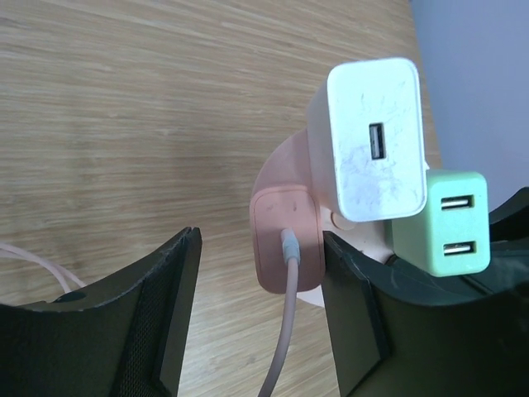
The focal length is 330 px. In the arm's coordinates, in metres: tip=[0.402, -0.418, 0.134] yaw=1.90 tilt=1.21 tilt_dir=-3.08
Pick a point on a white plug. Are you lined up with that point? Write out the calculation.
White plug: at (364, 116)
Where the gripper would land if lowered vertically: (258, 240)
Offset right in the picture ≈ -0.003 m
Offset up in the picture ≈ 0.033 m
Picture right, in the arm's axes = (cos(yaw), sin(yaw)) = (cos(1.90), sin(1.90)) = (-0.323, 0.946)
Picture up, in the arm's axes = (-sin(yaw), cos(yaw)) = (-0.946, -0.323)
Move = offset right · picture right + offset up · picture up = -0.003 · (-0.323, 0.946) + 0.033 · (-0.946, -0.323) = (-0.030, -0.013) m
New position = tip + move = (0.402, -0.418) + (-0.030, -0.013) = (0.372, -0.431) m
Length of the move = √((-0.030)² + (-0.013)²) = 0.033 m
Lined up (within 0.02 m)? 0.033 ≥ 0.02, so no
